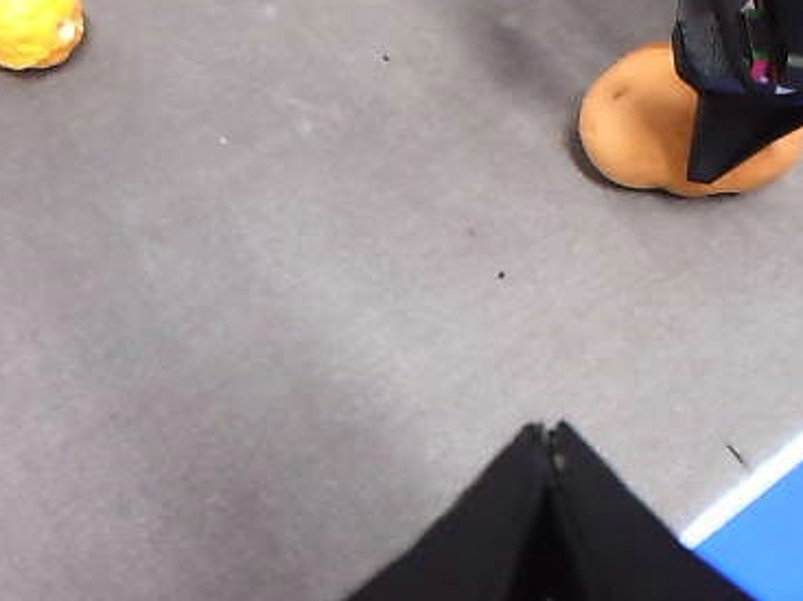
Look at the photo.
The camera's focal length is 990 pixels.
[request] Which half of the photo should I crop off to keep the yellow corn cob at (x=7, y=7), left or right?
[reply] right
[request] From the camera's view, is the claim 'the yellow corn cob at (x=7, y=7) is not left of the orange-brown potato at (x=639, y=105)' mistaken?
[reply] yes
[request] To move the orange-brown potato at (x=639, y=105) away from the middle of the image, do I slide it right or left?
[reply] right
